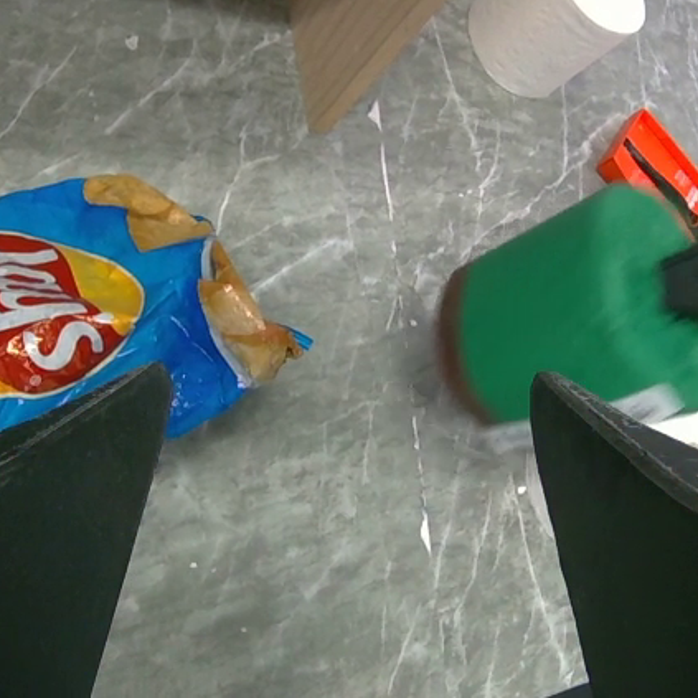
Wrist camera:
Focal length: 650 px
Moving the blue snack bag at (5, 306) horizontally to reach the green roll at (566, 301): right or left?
Right
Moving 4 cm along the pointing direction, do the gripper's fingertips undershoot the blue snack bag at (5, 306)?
Yes
